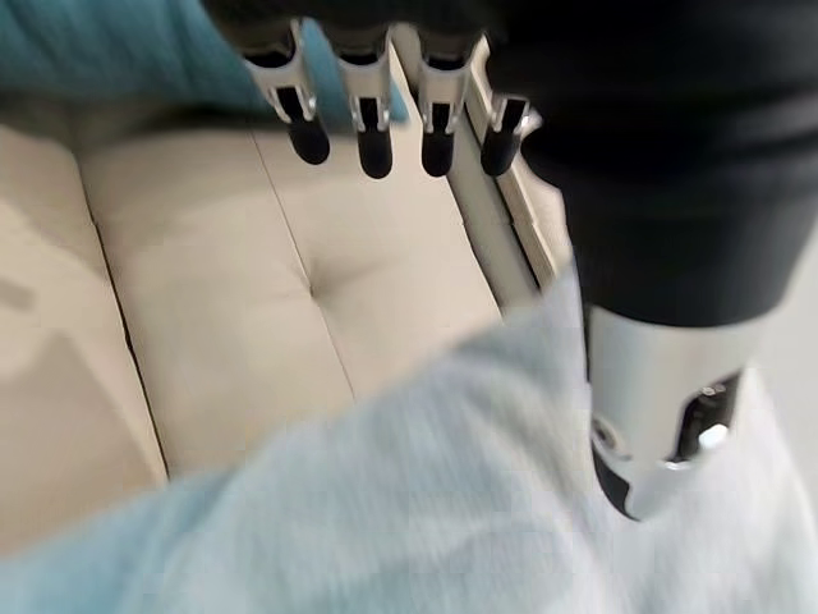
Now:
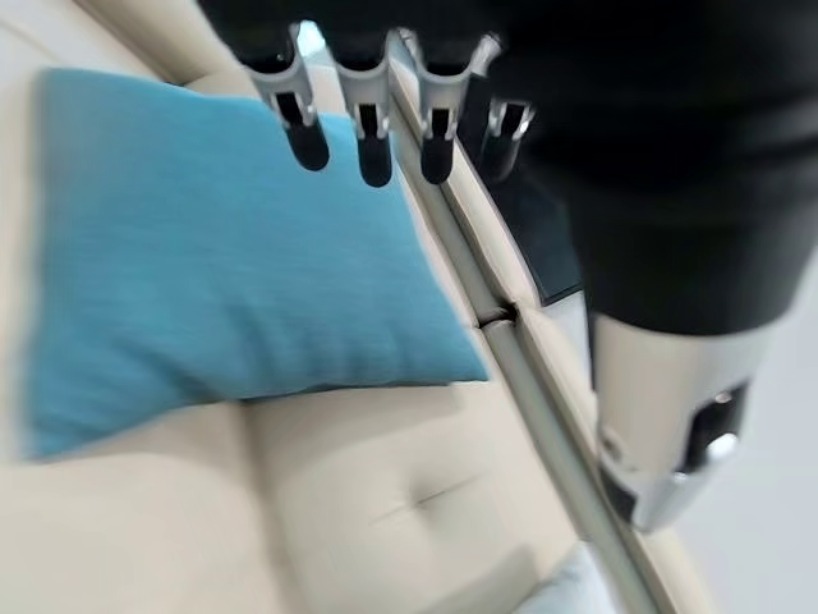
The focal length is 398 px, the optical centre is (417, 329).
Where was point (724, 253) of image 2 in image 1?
on the gripper
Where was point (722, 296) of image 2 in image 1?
on the gripper
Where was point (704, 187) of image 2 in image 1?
on the gripper
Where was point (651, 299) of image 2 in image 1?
on the gripper
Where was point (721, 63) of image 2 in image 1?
on the gripper
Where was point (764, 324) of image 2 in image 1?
on the gripper
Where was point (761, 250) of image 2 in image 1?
on the gripper
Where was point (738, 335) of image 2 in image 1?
on the gripper
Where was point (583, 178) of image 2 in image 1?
on the gripper
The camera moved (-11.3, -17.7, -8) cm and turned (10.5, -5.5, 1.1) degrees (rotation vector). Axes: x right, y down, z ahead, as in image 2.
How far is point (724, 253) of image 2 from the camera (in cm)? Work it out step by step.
Same point in image 1: it moves with the camera, so can't triangulate
Depth by eye: about 6.8 cm
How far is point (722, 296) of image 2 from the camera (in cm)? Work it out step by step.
Same point in image 1: it moves with the camera, so can't triangulate
Depth by eye: about 7.4 cm
